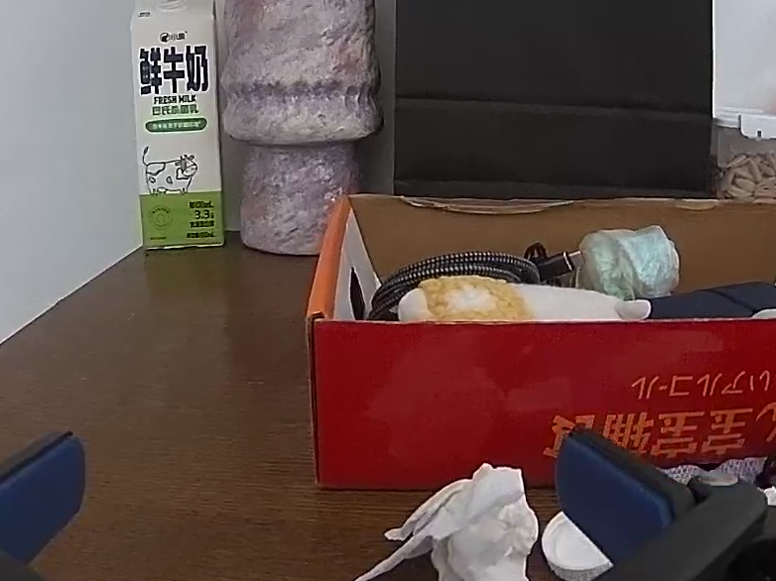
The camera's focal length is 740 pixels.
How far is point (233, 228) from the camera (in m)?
0.683
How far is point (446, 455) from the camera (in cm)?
26.7
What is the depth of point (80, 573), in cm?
22.7
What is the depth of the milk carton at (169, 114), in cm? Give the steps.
Real span ≈ 7.0 cm
Edge pixels: (136, 116), (217, 112)
Span in the image = √((217 - 136)² + (116 - 112)²) = 81 px
Distance = focal length × real span / span in the image = 740 × 7.0 / 81 = 64.0 cm
